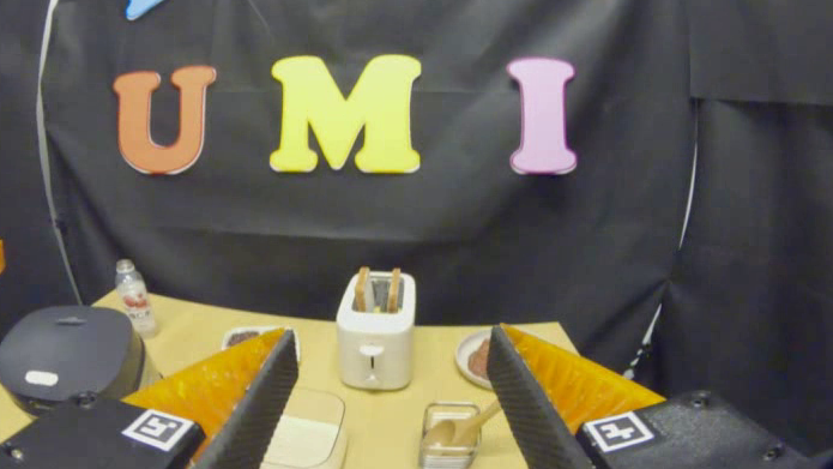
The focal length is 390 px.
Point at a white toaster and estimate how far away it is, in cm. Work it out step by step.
Pixel: (374, 335)
Endpoints: (337, 327), (413, 332)
Span in the image = √((413 - 337)² + (332 - 327)²) = 76 px
Physical span ≈ 11.9 cm
Depth = focal length · physical span / span in the image = 390 · 11.9 / 76 = 61.1 cm
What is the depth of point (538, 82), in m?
0.82
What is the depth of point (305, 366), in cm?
65.2
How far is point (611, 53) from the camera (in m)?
0.79
